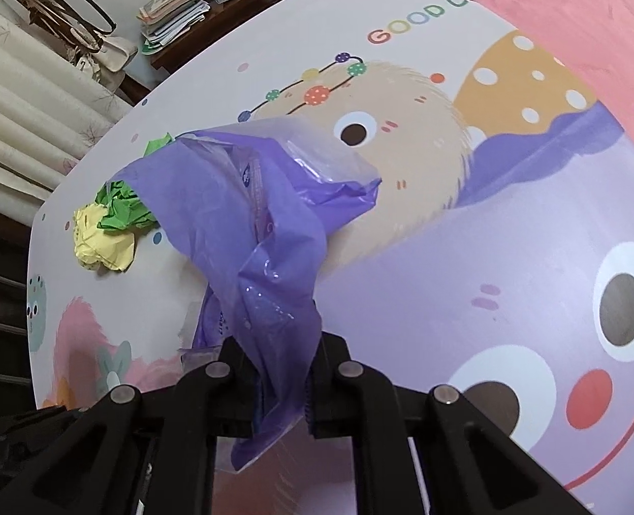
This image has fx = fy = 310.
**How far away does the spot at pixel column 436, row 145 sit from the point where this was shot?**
Maybe 0.176 m.

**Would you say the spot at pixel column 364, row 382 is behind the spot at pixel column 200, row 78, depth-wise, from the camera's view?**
No

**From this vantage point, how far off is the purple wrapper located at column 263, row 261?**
It's roughly 0.085 m from the lens.

